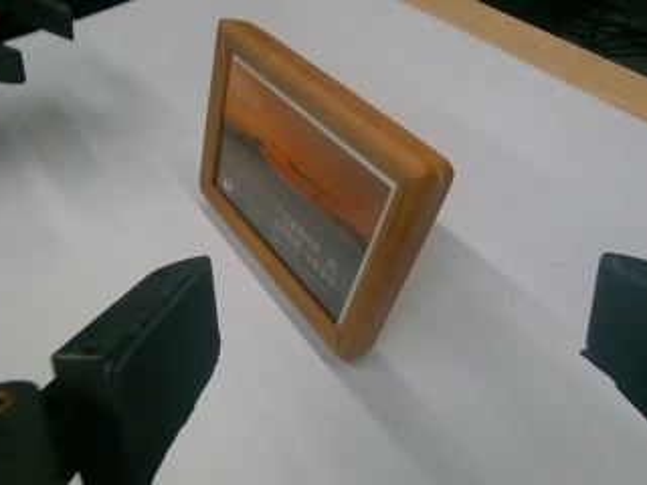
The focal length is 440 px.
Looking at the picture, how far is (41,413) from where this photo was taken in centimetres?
5.8

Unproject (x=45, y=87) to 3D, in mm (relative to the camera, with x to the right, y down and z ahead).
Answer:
(-252, -141, 422)

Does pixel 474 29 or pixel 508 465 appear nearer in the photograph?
pixel 508 465

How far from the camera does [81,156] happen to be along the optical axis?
365mm

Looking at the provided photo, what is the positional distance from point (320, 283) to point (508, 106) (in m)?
0.244

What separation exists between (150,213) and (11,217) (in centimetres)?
9.9

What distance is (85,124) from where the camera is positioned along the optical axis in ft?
1.277

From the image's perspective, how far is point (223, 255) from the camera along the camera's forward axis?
11.74 inches

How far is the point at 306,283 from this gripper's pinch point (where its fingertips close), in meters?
0.143

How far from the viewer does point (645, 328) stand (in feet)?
0.234

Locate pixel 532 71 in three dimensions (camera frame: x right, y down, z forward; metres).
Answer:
(0.193, -0.158, 0.387)

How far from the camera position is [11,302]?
0.290m

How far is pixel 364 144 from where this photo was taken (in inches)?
7.62

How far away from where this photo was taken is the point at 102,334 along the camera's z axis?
6.7 centimetres

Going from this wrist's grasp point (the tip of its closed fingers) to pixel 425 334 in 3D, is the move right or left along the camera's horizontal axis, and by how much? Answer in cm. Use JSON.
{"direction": "right", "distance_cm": 4.0}

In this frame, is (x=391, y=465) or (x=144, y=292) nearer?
(x=144, y=292)

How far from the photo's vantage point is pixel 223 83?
26.7cm

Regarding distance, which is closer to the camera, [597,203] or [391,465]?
[391,465]

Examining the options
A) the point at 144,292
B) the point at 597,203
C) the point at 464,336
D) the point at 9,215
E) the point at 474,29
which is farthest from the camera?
the point at 474,29

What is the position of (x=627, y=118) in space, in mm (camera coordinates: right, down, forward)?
(252, -103, 341)

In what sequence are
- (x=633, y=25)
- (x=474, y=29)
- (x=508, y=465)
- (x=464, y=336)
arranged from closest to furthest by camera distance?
(x=508, y=465) < (x=464, y=336) < (x=474, y=29) < (x=633, y=25)

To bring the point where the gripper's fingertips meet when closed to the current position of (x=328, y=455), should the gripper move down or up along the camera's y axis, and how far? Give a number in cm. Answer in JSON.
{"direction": "down", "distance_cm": 10.0}

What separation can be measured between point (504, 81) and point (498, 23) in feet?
0.369

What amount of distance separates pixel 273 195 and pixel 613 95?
12.73 inches

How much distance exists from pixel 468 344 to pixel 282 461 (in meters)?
0.117

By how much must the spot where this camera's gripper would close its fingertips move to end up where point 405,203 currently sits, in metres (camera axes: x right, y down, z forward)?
(0.016, -0.023, 0.074)

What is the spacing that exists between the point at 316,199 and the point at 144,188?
17.2 cm
